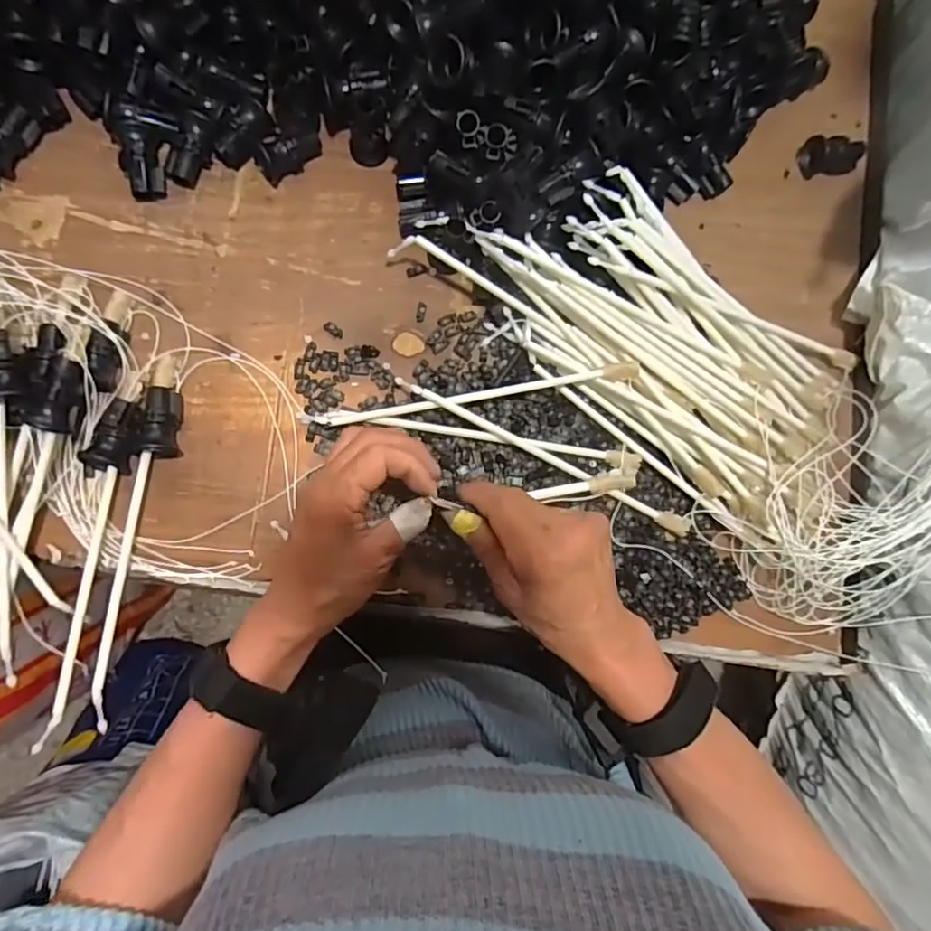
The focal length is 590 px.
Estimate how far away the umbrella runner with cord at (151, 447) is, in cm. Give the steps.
Edges: (171, 359), (104, 732)
Physical size ≈ 25.2 cm
Apparent size = √((171 − 104)² + (732 − 359)²) = 379 px
Distance = focal length × physical size ÷ apparent size = 590 × 25.2 ÷ 379 = 39.2 cm
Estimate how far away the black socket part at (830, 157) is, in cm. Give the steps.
Edges: (795, 159), (865, 150)
Physical size ≈ 6.0 cm
Apparent size = √((865 − 795)² + (159 − 150)²) = 71 px
Distance = focal length × physical size ÷ apparent size = 590 × 6.0 ÷ 71 = 49.9 cm
